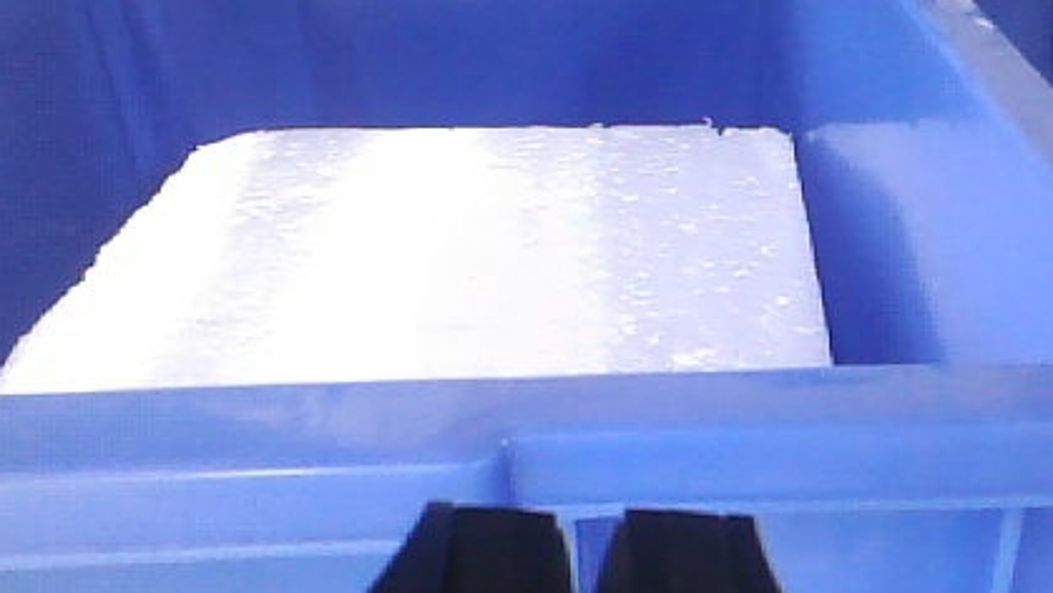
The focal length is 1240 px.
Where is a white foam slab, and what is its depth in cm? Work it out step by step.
Pixel: (456, 255)
Endpoints: (92, 264), (811, 241)
Apparent size = √((811 − 92)² + (264 − 241)²) = 719 px
Physical size ≈ 24.5 cm
Distance from the camera = focal length × physical size / apparent size = 1240 × 24.5 / 719 = 42.3 cm
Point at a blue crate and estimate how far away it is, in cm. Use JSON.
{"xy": [531, 456], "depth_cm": 16.3}
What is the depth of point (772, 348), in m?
0.352
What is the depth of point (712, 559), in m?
0.107
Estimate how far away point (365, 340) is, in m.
0.368
